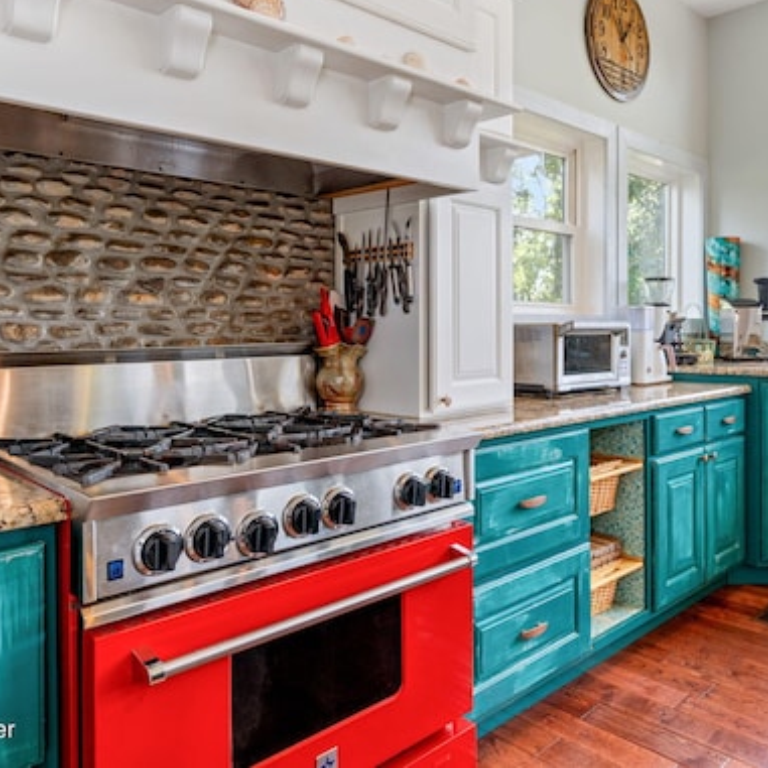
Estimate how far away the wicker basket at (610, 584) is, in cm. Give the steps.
Endpoints: (637, 557), (592, 616)
Physical size ≈ 26.8 cm
Apparent size = √((637 - 592)² + (616 - 557)²) = 74 px
Focal length ≈ 730 px
Depth = focal length · physical size / apparent size = 730 · 26.8 / 74 = 264.4 cm
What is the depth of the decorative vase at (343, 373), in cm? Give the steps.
Endpoints: (340, 343), (340, 412)
Physical size ≈ 20.9 cm
Apparent size = 412 - 343 = 69 px
Depth = focal length · physical size / apparent size = 730 · 20.9 / 69 = 221.1 cm
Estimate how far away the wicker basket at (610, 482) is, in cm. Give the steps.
Endpoints: (597, 453), (597, 517)
Physical size ≈ 22.9 cm
Apparent size = 517 - 453 = 64 px
Depth = focal length · physical size / apparent size = 730 · 22.9 / 64 = 261.2 cm
